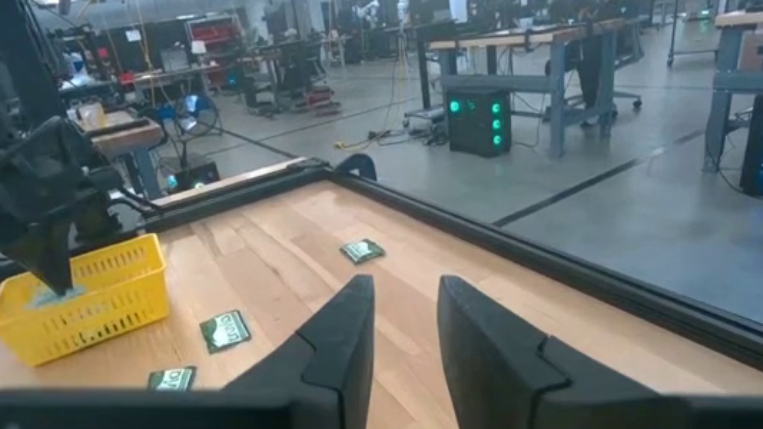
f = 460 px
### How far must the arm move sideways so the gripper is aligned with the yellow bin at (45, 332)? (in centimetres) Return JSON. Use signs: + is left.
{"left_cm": 29.9}

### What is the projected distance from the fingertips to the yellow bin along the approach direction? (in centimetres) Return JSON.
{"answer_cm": 25.9}

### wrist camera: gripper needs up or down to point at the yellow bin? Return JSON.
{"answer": "down"}

